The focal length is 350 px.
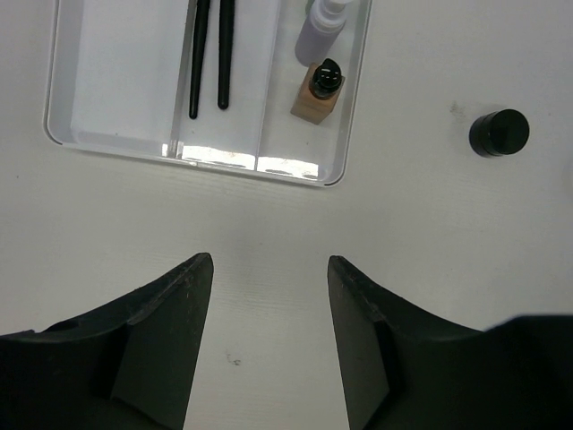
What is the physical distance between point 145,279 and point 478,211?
0.36 meters

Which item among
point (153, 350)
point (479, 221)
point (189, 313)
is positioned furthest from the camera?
point (479, 221)

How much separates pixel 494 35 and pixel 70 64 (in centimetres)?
42.5

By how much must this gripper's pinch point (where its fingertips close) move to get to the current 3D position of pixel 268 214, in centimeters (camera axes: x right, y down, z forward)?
(-1.0, -2.4, 21.1)

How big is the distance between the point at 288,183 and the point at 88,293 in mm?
232

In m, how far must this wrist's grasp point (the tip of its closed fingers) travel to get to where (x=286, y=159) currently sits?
0.22

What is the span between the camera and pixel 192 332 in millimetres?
119

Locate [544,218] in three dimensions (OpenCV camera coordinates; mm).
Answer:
(293, -3, 387)

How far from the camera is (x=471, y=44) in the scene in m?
0.36

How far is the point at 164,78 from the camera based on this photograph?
335 millimetres

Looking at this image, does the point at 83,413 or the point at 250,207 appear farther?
the point at 250,207

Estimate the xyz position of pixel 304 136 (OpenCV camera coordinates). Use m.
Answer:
(0.022, -0.085, 0.352)

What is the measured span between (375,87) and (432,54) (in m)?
0.07

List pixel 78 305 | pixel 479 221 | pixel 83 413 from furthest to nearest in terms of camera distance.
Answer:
pixel 479 221 > pixel 78 305 > pixel 83 413

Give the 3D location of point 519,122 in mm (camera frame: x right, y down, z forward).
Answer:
(234, -98, 342)

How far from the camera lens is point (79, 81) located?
329 mm

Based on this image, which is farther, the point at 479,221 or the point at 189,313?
the point at 479,221

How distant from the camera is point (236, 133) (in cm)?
34.6

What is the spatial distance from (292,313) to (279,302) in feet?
0.06

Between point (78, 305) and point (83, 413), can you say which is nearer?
point (83, 413)

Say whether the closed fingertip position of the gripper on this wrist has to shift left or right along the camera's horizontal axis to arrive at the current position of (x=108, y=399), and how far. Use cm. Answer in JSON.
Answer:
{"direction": "left", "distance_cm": 2.8}

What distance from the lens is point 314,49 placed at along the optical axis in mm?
308

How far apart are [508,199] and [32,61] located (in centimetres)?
50.5

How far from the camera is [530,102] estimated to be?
0.37 m

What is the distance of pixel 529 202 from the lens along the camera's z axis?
38.4 centimetres

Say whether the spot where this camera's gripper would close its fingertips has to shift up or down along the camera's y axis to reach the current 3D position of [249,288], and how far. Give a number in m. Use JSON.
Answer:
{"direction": "down", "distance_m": 0.054}

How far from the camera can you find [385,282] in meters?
0.38
